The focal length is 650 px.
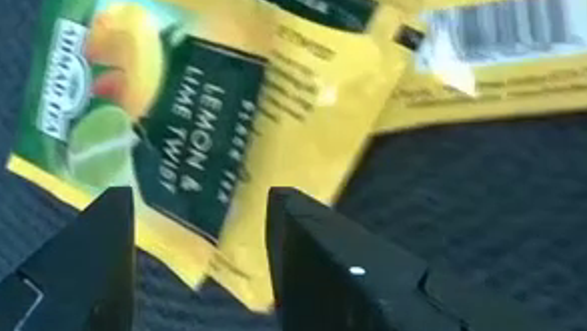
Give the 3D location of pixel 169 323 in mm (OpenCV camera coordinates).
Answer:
(-33, 41, 171)

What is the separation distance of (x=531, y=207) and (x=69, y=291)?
99 millimetres

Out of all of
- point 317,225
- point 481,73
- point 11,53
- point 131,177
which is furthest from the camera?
point 11,53

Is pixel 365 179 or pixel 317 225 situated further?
pixel 365 179

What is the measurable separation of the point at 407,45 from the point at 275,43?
2.7cm

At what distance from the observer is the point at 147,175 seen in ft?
0.51

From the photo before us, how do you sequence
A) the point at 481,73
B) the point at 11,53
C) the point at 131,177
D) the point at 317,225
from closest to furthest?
the point at 317,225, the point at 481,73, the point at 131,177, the point at 11,53

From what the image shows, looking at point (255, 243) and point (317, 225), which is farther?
point (255, 243)

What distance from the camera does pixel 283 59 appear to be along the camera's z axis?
141mm

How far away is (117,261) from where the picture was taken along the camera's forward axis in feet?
0.26

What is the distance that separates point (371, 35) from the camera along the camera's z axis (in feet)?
0.45

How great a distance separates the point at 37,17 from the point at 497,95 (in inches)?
4.71

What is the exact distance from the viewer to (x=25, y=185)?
0.18 meters

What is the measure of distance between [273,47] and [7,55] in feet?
0.29

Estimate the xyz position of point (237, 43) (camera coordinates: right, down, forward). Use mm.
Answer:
(-13, -27, 144)

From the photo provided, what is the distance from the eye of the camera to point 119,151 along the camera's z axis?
6.22 inches

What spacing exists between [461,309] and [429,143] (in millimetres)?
74

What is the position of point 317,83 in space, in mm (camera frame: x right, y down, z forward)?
(4, -17, 140)

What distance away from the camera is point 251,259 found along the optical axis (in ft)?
0.49

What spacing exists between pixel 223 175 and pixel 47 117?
58mm

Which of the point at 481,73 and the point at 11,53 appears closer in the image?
the point at 481,73

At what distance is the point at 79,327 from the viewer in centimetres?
6.1

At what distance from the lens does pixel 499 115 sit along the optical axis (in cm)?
13.6
